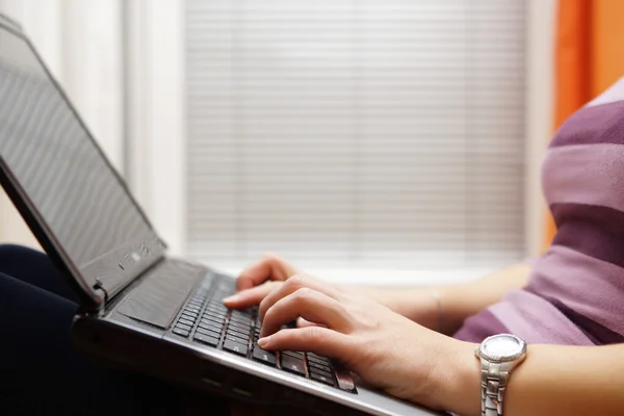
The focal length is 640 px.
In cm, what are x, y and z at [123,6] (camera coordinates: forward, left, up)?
(167, 49, 53)

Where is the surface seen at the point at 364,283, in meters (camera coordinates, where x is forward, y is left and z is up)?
(1.75, -0.14, -0.21)

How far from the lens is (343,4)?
70.2 inches

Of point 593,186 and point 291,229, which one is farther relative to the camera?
point 291,229

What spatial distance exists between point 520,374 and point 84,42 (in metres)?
1.30

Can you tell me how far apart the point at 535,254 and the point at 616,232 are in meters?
1.14

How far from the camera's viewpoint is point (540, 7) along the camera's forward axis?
1.72 meters

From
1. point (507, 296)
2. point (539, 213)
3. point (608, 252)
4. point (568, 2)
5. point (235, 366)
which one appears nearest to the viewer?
point (235, 366)

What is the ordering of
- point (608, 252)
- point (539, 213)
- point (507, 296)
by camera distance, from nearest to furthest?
point (608, 252), point (507, 296), point (539, 213)

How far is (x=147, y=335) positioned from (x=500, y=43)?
159cm

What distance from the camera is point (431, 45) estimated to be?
1796 millimetres

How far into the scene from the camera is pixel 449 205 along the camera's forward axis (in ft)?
6.00

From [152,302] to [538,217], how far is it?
1371 mm

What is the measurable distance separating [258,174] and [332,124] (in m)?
0.25

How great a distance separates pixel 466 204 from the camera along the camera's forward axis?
72.1 inches

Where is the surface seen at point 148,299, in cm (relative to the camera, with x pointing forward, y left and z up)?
(62, 16, -9)

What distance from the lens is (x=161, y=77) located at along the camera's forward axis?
171 centimetres

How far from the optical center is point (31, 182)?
540 millimetres

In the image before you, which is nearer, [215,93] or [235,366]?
[235,366]

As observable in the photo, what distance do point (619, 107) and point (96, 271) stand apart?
58cm

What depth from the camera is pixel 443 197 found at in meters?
1.83

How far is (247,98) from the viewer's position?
181cm
